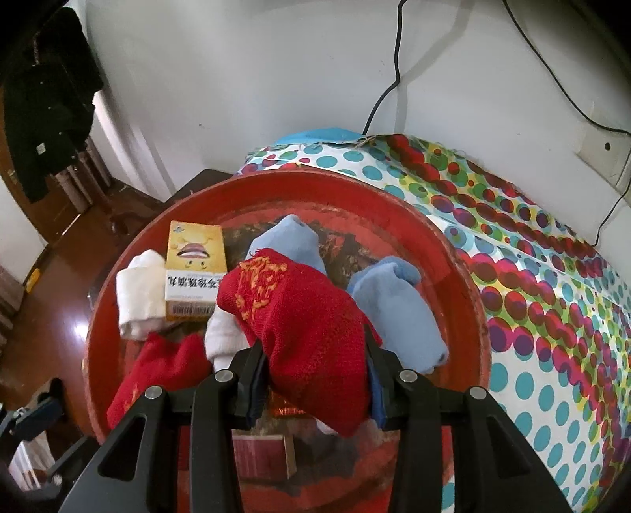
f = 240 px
Can you tell me which is farther away, the red tray or the red knitted sock at (307,323)?
Answer:
The red tray
Looking at the picture, what's the actual width of the red knitted sock at (307,323)?
Answer:
43 millimetres
Find the distance between the red tray at (360,223) and the red knitted sock at (307,323).
Answer:
167 millimetres
